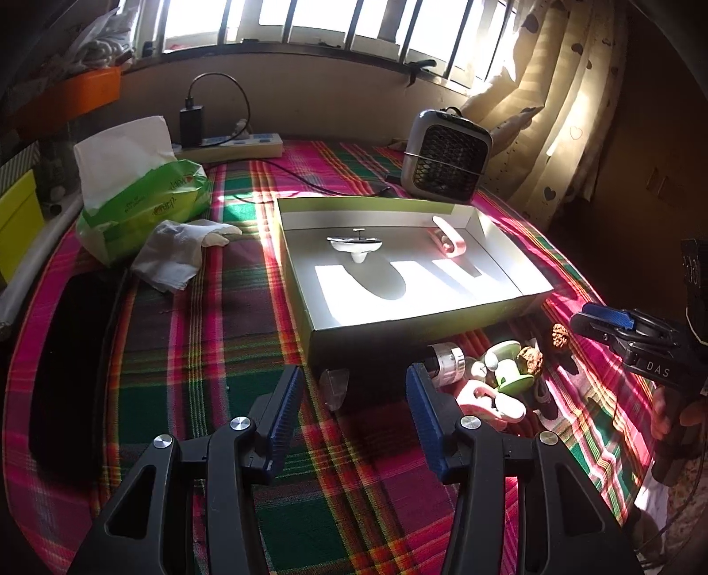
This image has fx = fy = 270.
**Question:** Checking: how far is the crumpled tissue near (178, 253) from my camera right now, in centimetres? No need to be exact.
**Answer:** Its depth is about 18 centimetres.

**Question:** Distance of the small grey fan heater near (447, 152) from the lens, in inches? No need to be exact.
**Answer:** The depth is 12 inches.

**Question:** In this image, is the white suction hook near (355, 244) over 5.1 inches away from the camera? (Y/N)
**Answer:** Y

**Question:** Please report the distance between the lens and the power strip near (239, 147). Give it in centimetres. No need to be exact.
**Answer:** The power strip near (239, 147) sits about 35 centimetres away.

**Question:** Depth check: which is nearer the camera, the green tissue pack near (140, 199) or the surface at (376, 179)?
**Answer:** Going with the green tissue pack near (140, 199).

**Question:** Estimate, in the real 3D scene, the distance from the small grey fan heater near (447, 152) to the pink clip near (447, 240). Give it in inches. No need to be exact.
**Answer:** Somewhere around 6 inches.

